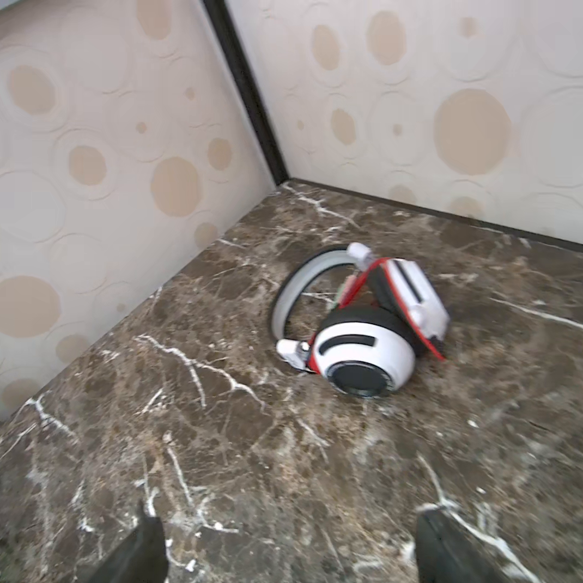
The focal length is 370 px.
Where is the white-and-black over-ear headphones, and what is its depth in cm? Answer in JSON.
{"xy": [364, 346], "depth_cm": 33.1}
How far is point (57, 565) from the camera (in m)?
0.405
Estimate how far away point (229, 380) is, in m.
0.486
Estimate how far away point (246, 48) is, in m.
0.677
